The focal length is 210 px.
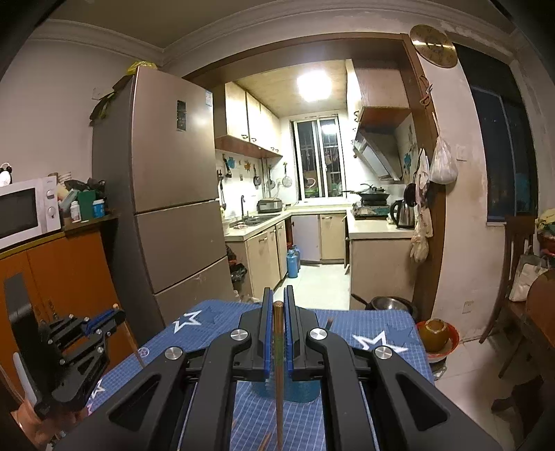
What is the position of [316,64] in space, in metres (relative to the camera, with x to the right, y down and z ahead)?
(0.379, -1.626, 1.503)

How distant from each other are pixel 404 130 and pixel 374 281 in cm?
125.3

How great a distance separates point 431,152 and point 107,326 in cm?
141.1

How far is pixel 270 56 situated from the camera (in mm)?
1063

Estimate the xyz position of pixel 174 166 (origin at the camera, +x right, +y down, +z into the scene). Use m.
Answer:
(-0.475, -0.325, 0.873)

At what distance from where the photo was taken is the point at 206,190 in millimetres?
1099

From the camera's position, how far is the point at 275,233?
2325 mm

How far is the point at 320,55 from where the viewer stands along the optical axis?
104.8 cm

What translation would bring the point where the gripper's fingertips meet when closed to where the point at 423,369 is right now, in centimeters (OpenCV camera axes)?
(32.9, 26.3, 19.4)

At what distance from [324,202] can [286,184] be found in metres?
0.672

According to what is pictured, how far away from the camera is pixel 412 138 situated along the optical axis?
1.238 meters

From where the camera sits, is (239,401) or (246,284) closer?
(239,401)

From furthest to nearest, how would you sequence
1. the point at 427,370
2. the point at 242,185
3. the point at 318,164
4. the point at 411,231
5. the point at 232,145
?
the point at 318,164 > the point at 242,185 > the point at 232,145 > the point at 411,231 > the point at 427,370

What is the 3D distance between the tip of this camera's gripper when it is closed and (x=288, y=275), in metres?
2.646

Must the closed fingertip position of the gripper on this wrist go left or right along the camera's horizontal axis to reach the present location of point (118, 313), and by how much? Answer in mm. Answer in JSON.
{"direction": "left", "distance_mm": 187}

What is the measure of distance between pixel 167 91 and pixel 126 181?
481mm

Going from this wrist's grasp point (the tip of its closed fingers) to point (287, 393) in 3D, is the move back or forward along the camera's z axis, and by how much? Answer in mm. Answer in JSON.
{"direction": "forward", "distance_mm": 196}

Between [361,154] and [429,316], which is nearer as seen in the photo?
[429,316]

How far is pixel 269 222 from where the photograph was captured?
7.082 ft

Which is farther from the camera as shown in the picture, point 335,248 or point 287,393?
point 335,248

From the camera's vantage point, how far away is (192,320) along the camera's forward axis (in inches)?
26.12

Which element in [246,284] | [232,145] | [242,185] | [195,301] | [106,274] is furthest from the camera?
[242,185]

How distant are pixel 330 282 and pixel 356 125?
1.741m

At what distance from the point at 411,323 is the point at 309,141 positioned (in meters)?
3.209

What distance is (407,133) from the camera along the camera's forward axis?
132.8 cm

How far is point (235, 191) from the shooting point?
8.462ft

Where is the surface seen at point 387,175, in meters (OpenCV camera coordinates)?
(1.127, -0.624, 1.902)
